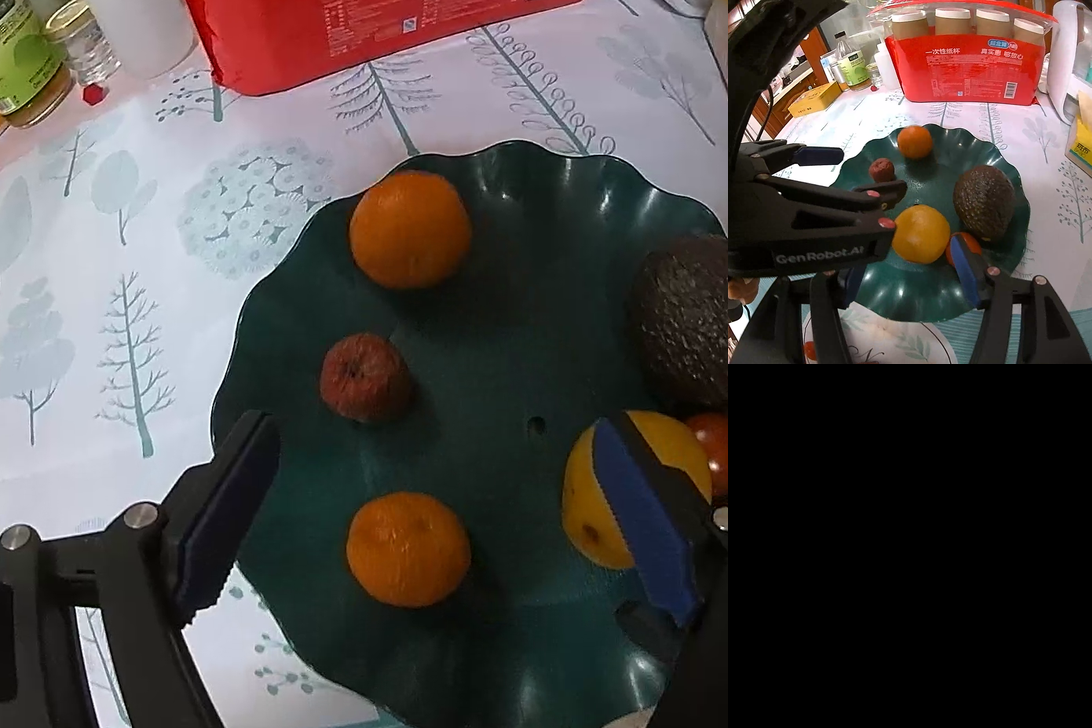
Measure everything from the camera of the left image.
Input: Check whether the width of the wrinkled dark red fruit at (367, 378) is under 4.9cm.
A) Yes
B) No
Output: A
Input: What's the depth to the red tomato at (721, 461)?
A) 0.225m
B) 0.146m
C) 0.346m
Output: B
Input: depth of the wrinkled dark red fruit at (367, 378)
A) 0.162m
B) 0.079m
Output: A
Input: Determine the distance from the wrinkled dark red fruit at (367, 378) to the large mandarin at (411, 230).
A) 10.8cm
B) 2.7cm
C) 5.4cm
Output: C
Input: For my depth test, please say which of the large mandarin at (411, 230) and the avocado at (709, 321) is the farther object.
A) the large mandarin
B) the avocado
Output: A
